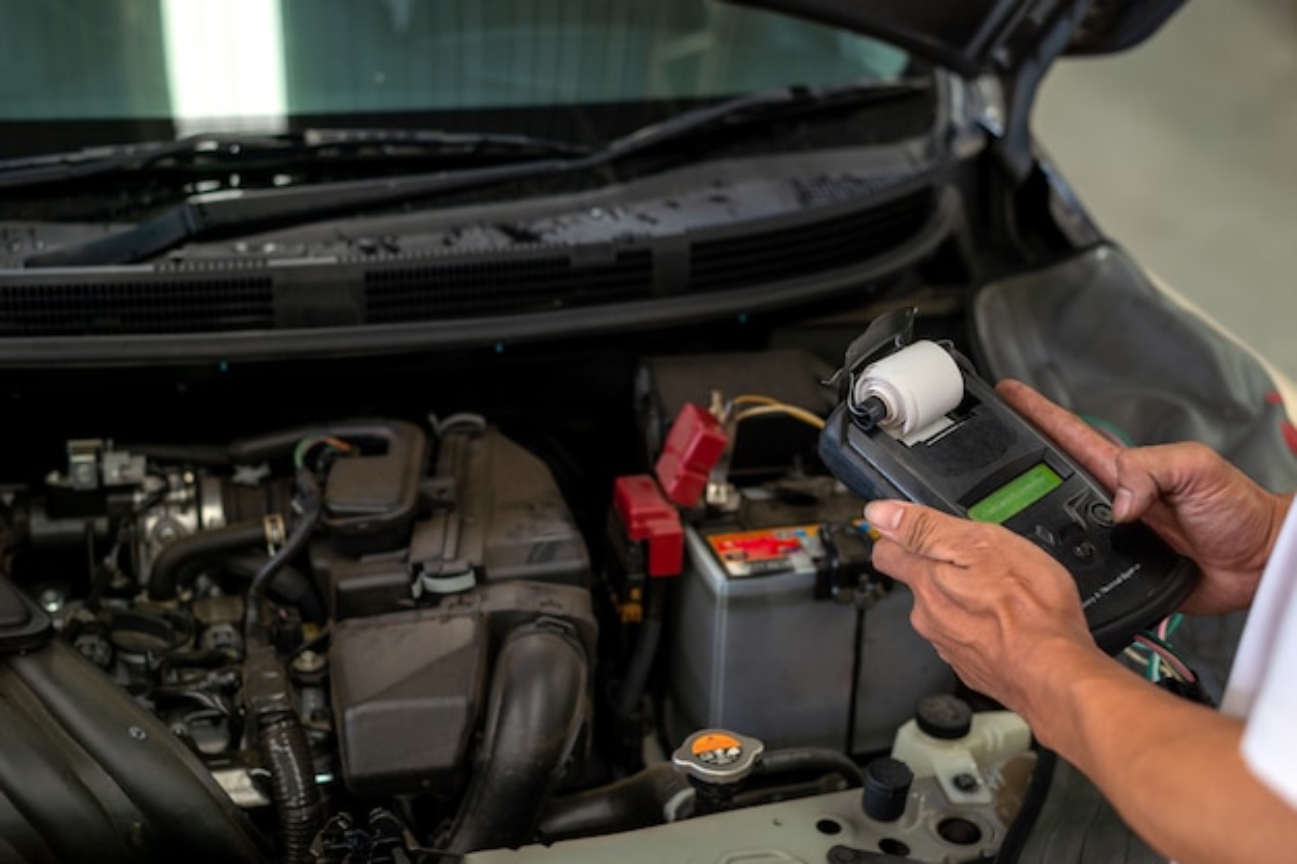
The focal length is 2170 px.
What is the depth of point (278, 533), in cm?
142.0
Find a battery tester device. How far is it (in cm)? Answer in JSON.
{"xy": [993, 475], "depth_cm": 121.4}
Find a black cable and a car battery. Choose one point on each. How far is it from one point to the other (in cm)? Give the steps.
Black cable: at (289, 545), depth ≈ 138.8 cm
Car battery: at (790, 647), depth ≈ 143.6 cm
Gap across the image ≈ 33.1 cm
Depth gap = 143.6 - 138.8 = 4.8 cm
Straight-line distance = √(gap across the image² + depth gap²) = √(33.1² + 4.8²) = 33.4 cm
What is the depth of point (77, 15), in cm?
151.9
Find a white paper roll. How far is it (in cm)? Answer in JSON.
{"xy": [912, 386], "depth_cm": 119.5}
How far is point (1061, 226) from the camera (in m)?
1.826
